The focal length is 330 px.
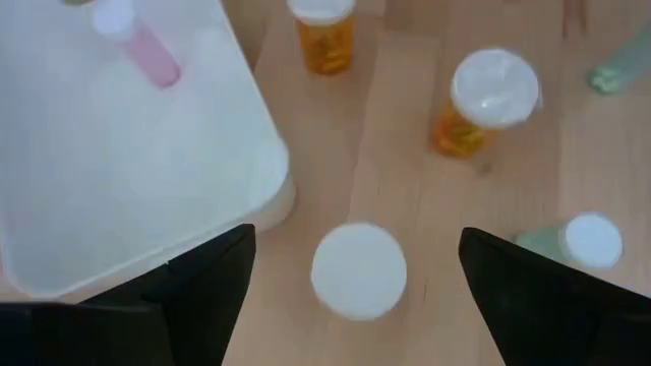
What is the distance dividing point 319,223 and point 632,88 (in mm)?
252

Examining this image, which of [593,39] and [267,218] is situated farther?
[593,39]

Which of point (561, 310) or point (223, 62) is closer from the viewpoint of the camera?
point (561, 310)

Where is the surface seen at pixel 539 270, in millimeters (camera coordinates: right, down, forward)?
(47, 19, 72)

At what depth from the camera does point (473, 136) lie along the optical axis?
0.20 meters

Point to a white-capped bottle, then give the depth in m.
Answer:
[358,271], 0.155 m

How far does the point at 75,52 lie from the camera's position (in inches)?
9.50

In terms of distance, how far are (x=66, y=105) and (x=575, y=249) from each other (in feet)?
1.08

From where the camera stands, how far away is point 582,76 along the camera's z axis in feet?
0.81

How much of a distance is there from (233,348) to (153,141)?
0.519ft

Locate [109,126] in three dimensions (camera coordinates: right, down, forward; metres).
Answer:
(-0.168, -0.046, 0.250)

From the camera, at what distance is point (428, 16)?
0.27 metres

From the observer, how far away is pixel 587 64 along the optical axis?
0.25 meters

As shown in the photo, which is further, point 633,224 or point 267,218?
point 633,224

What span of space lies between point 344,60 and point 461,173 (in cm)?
12.0

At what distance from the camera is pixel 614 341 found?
54 mm

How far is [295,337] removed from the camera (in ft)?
0.69

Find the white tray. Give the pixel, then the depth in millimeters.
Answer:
[123, 162], 242 millimeters

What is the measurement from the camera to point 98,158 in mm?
238
